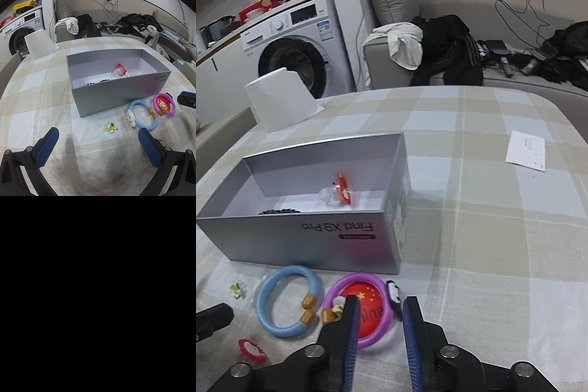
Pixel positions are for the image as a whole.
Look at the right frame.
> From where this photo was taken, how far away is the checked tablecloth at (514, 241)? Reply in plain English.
It's roughly 18.1 cm from the lens.
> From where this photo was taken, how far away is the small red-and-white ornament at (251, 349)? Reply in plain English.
It's roughly 12.5 cm from the lens.
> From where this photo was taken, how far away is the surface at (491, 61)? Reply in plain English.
It's roughly 92.1 cm from the lens.
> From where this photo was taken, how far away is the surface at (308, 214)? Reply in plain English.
It's roughly 14.3 cm from the lens.
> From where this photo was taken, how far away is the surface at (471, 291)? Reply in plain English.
It's roughly 15.5 cm from the lens.
